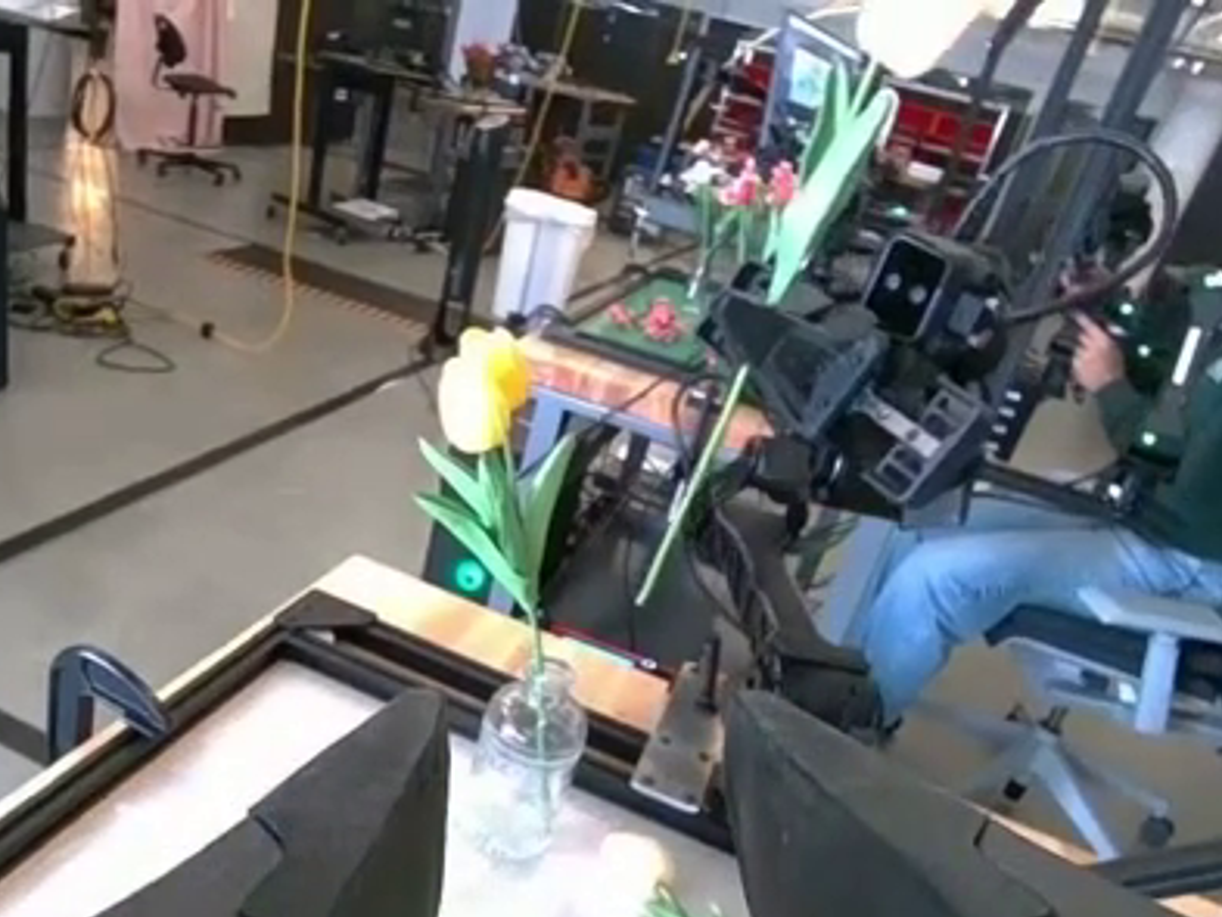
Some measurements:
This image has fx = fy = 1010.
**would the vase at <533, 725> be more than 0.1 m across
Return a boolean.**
false

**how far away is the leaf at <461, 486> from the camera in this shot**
The depth is 0.551 m.

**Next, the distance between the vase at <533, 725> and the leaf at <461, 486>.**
Somewhere around 0.162 m.

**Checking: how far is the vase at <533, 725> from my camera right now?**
0.620 m, roughly.

